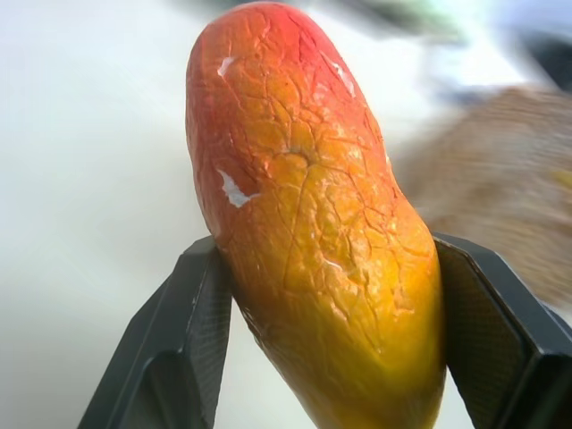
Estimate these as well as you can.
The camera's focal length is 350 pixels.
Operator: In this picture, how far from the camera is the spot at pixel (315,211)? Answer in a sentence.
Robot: The distance from the camera to the spot at pixel (315,211) is 63 millimeters.
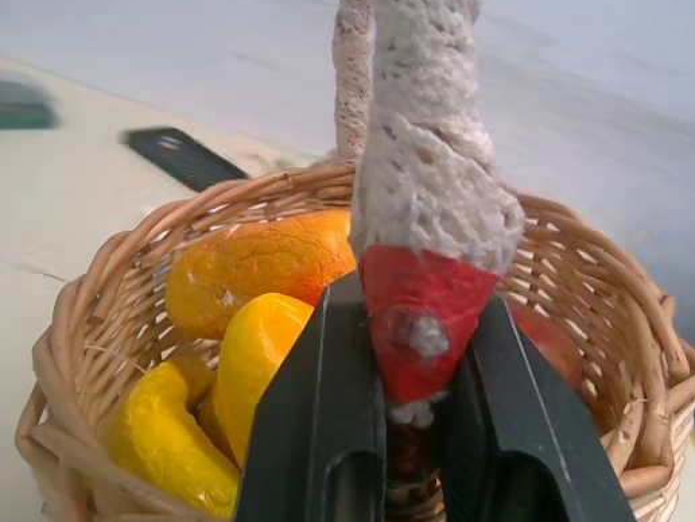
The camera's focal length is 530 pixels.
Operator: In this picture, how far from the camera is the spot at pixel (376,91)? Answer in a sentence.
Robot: The distance from the camera to the spot at pixel (376,91) is 65 millimeters.
